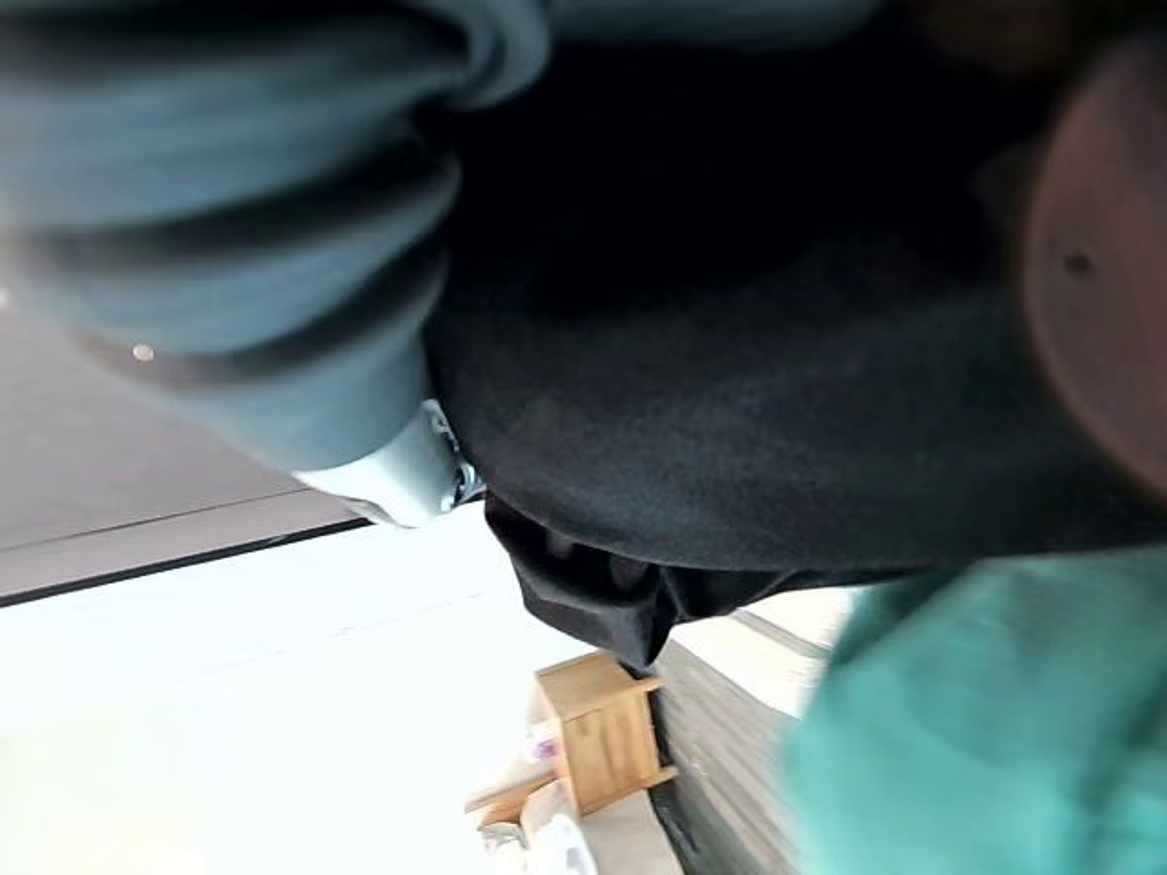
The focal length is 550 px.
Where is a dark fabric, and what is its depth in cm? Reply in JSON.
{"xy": [732, 347], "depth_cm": 6.6}
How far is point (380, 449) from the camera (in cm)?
8.6
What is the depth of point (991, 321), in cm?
6.0
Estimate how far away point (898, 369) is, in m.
0.063
